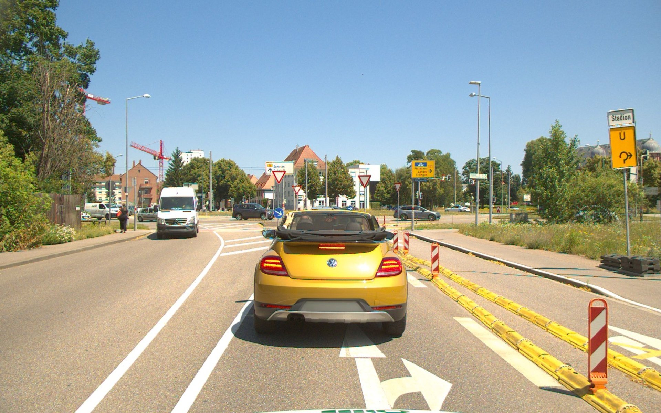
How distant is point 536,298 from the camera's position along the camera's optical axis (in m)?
9.53

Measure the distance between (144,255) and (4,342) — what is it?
1212cm

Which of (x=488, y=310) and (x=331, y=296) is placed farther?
(x=488, y=310)

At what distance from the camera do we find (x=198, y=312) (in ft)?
26.0

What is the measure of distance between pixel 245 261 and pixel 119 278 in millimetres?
3816

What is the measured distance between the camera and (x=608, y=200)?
33.7 m

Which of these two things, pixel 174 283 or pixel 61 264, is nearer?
pixel 174 283

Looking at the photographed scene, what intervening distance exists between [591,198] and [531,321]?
28.6 m

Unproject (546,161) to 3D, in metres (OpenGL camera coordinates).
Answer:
(13.24, 2.48, -34.99)

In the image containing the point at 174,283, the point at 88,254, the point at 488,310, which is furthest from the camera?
the point at 88,254

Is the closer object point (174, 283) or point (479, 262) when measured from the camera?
point (174, 283)

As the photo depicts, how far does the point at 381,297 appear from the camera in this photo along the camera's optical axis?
5.84 meters

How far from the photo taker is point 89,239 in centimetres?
2650

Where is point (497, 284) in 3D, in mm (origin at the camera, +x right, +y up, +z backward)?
(3207, -1548, -11050)

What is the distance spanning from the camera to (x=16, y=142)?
1056 inches

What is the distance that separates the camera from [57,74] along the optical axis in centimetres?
3001

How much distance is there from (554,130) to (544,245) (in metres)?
17.4

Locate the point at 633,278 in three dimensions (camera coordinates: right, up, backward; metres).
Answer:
(6.05, -1.47, -11.31)

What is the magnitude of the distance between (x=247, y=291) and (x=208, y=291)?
72 cm

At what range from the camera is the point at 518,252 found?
696 inches

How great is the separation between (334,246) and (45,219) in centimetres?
1764

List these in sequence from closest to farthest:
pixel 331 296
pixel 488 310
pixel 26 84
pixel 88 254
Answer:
pixel 331 296
pixel 488 310
pixel 88 254
pixel 26 84

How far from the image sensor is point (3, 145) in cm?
2256
